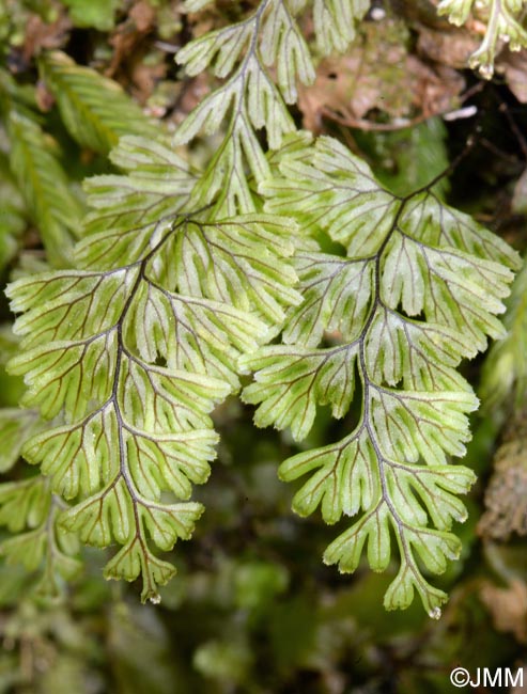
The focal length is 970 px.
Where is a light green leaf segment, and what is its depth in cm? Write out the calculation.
Location: (380, 356)
Opposite edges: (363, 163), (396, 605)
Span in the image = sqrt((396 - 363)^2 + (605 - 163)^2) = 443 px
Actual span ≈ 4.4 cm
Depth = focal length * actual span / span in the image = 970 * 4.4 / 443 = 9.6 cm
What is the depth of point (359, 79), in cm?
11.7
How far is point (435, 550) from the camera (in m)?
0.093
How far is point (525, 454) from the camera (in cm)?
12.1
